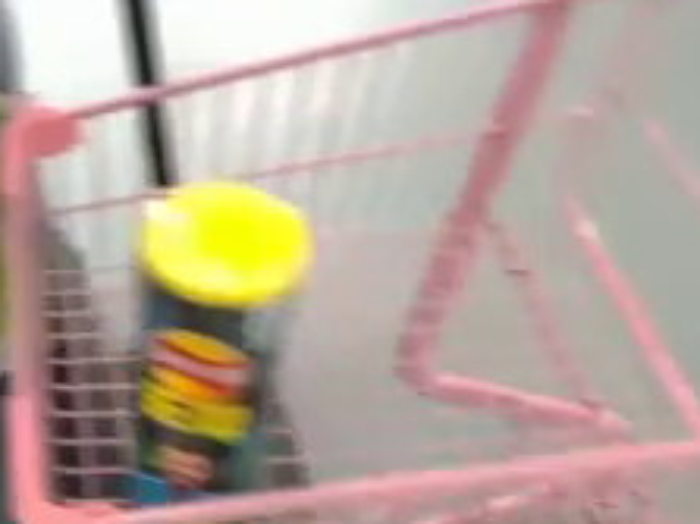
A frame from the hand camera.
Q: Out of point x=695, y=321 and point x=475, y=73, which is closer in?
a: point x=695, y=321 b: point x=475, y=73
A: a
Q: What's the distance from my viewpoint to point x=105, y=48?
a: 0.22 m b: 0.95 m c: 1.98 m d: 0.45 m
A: c
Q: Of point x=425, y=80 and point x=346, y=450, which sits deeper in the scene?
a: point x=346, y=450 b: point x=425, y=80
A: b
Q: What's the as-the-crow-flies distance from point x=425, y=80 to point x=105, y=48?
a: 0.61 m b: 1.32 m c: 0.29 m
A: a
